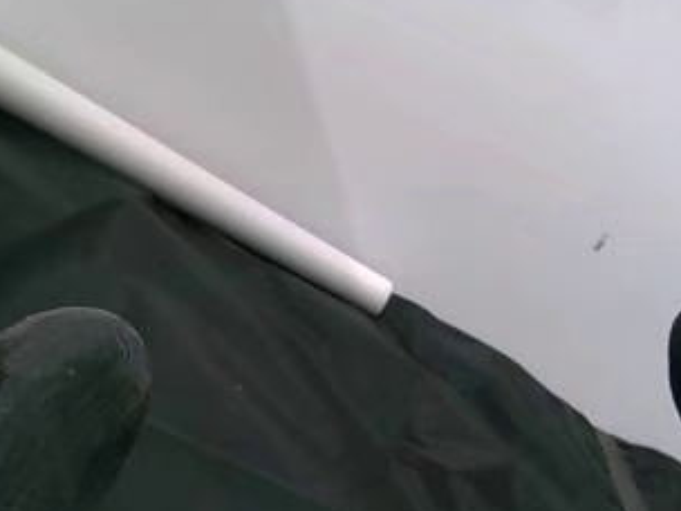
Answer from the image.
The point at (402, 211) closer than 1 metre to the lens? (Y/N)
Y
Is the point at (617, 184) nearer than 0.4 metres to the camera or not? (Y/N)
N
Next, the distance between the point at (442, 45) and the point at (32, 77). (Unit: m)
0.241 metres
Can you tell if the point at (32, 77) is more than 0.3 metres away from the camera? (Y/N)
Y
